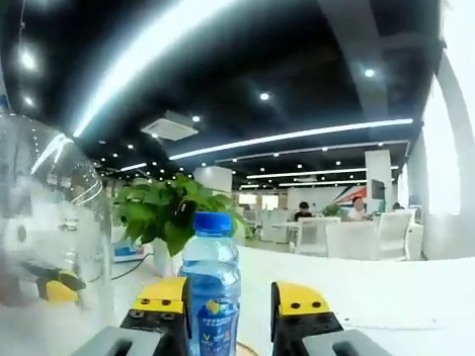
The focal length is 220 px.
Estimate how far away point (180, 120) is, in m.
3.81
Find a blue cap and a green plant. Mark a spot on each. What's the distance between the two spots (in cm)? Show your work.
Blue cap: pixel (217, 223), depth: about 21.2 cm
Green plant: pixel (158, 207), depth: about 50.0 cm
Gap across the image: about 16.9 cm
Depth gap = 50.0 - 21.2 = 28.8 cm
Total distance = sqrt(gap across the image^2 + depth gap^2) = sqrt(16.9^2 + 28.8^2) = 33.4 cm
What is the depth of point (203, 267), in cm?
19.6
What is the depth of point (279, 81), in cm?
279.2
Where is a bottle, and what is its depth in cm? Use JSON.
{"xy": [210, 260], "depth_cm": 20.0}
